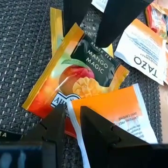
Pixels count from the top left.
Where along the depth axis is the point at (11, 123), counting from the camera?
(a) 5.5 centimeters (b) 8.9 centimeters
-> (b) 8.9 centimeters
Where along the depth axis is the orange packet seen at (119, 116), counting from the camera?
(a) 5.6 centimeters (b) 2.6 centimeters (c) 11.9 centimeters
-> (c) 11.9 centimeters
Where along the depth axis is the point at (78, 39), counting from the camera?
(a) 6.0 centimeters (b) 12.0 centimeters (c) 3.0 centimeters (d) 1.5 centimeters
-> (b) 12.0 centimeters
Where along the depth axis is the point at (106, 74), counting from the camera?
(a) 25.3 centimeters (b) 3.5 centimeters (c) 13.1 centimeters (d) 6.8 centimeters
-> (c) 13.1 centimeters
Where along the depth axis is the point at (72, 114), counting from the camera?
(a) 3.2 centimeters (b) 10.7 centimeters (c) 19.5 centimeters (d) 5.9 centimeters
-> (b) 10.7 centimeters
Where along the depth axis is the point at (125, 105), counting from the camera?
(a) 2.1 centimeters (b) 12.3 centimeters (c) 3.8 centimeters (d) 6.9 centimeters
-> (b) 12.3 centimeters
